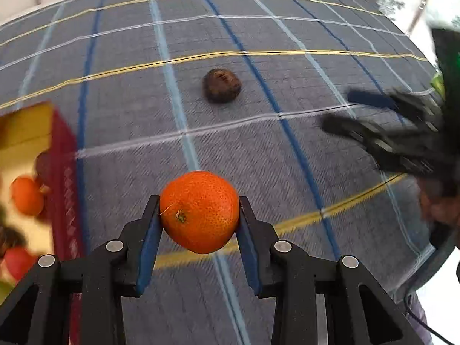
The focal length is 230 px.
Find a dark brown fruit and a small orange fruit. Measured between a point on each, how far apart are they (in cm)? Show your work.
Dark brown fruit: pixel (222, 86), depth ≈ 22.4 cm
Small orange fruit: pixel (25, 193), depth ≈ 14.8 cm
Difference in the image plane ≈ 19.2 cm
Depth difference = 22.4 − 14.8 = 7.6 cm
Straight-line distance = √(difference in the image plane² + depth difference²) = √(19.2² + 7.6²) = 20.6 cm
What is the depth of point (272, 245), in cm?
7.4
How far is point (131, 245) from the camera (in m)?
0.075
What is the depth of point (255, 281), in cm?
6.5
